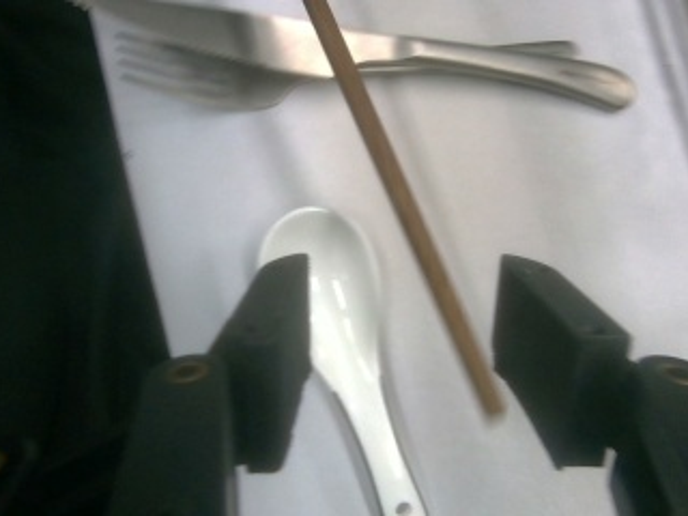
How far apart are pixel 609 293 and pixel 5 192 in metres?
0.258

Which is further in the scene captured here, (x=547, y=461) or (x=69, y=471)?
(x=547, y=461)

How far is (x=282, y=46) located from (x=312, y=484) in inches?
6.54

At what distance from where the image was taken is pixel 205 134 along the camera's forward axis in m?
0.186

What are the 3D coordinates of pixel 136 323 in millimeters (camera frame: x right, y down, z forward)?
(-87, 28, 198)

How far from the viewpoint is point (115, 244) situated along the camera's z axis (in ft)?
0.656

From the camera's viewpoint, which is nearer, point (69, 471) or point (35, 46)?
point (69, 471)

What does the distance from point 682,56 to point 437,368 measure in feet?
0.627

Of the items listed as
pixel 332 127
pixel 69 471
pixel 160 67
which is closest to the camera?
pixel 69 471

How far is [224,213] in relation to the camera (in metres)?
0.183

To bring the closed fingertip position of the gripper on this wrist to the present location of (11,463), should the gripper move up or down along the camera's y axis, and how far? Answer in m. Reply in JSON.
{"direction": "down", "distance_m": 0.017}

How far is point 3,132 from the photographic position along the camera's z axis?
0.197 metres

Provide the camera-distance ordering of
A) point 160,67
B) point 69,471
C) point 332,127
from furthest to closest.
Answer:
point 332,127 > point 160,67 > point 69,471

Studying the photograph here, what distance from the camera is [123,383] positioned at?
203 mm

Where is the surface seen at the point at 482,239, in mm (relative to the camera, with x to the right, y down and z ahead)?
(59, -8, 195)

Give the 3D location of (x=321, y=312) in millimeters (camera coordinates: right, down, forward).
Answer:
(-8, 20, 172)

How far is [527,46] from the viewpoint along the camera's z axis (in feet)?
0.676

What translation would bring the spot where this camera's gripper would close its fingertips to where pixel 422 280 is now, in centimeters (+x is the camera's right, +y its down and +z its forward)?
(1.9, 0.1, 7.8)

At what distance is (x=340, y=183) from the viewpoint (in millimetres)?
190

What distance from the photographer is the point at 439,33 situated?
204 millimetres

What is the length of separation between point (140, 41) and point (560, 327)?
16.7 centimetres

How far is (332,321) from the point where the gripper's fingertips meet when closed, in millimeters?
64

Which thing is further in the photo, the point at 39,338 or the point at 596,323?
the point at 39,338

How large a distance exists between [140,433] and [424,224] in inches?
5.94

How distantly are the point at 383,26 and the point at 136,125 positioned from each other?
11.0cm

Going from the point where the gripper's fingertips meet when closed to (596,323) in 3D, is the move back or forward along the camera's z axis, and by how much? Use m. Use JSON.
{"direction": "back", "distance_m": 0.041}

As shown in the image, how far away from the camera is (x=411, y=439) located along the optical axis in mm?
183
